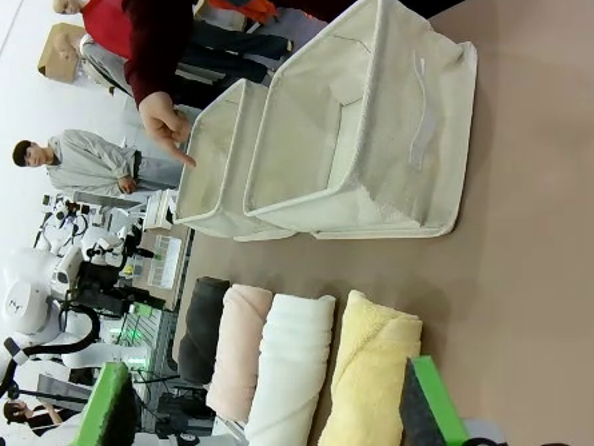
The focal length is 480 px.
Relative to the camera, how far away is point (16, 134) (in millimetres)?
4528

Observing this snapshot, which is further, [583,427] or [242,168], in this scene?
[242,168]

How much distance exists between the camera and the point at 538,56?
1.337ft

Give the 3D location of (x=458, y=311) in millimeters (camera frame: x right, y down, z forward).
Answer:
(152, 82, 432)

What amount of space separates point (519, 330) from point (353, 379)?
159mm

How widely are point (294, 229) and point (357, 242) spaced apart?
0.084m

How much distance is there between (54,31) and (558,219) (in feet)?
16.621

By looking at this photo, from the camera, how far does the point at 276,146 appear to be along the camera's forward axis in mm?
677

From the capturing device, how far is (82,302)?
876mm

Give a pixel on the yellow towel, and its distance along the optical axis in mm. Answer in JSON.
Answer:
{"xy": [370, 417], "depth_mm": 419}

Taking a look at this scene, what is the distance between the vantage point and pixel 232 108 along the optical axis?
79.8cm

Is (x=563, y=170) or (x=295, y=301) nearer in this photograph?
(x=563, y=170)

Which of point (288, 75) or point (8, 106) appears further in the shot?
point (8, 106)

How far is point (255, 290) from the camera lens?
0.745 meters

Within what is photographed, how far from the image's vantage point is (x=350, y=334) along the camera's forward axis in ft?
1.484

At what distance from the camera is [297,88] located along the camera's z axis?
690 millimetres

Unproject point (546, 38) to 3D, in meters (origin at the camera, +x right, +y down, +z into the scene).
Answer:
(0.240, -0.179, 0.401)

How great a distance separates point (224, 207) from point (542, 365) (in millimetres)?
477
